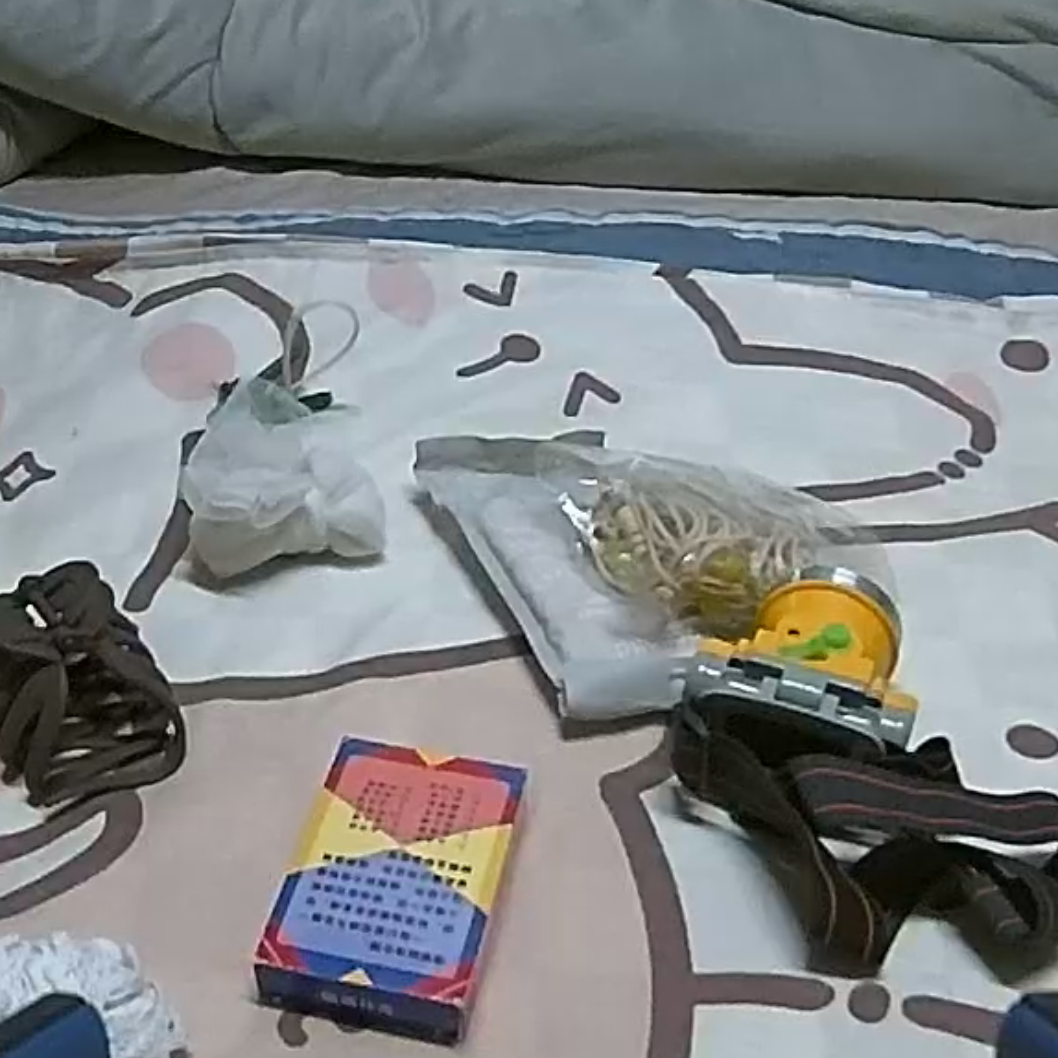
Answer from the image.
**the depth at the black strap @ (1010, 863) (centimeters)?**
38.8

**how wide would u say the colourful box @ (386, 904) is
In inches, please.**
2.4

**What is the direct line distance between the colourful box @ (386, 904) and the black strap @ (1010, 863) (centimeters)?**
18.2

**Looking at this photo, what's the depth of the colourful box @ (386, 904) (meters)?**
0.381

